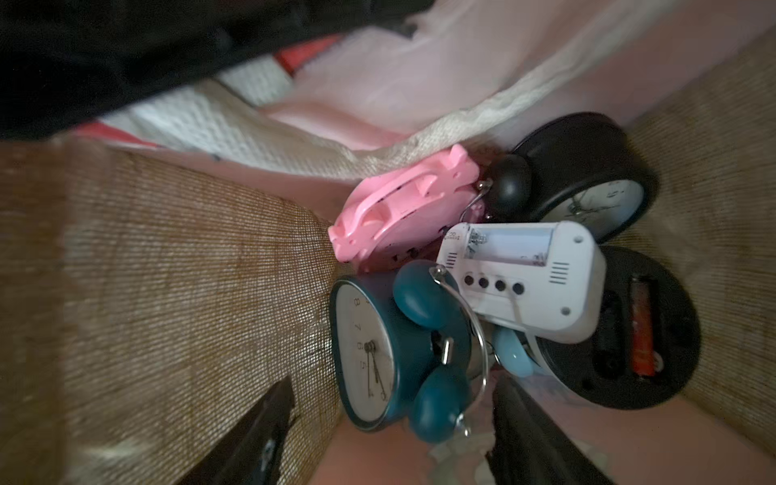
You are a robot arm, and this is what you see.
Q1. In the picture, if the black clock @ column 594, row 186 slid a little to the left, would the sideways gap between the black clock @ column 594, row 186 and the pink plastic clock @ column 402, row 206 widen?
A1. no

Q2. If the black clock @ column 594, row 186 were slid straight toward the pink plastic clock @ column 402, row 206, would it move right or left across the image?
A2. left

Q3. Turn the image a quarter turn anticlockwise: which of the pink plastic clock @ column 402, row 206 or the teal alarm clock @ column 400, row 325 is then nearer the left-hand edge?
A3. the pink plastic clock

